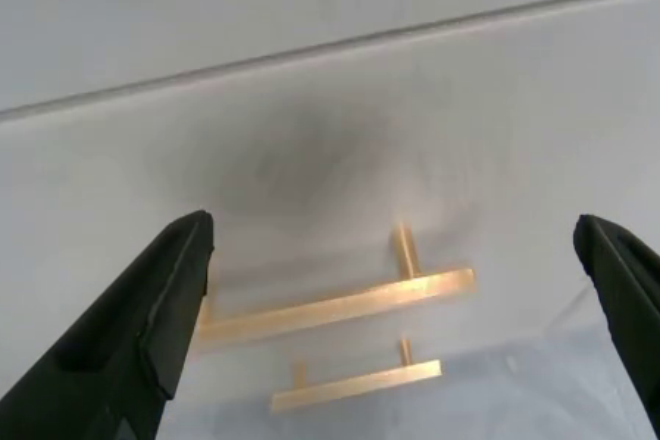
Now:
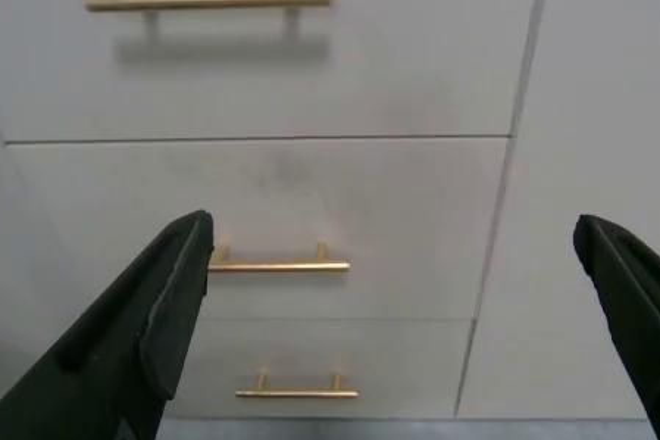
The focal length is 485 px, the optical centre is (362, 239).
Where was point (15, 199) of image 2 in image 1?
out of view
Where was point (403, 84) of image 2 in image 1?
out of view
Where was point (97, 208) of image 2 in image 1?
out of view
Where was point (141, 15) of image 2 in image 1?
out of view
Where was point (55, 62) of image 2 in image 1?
out of view
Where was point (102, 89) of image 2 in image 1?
out of view
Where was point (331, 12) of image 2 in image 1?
out of view
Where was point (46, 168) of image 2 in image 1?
out of view
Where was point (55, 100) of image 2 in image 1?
out of view
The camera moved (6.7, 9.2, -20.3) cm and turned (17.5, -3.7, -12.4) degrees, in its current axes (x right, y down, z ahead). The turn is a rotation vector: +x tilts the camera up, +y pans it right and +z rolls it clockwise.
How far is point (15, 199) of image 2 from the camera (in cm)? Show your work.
Match in image 1: out of view, so can't triangulate
Depth ~ 42.4 cm
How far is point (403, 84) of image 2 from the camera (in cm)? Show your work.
Match in image 1: out of view, so can't triangulate
Depth ~ 35.5 cm
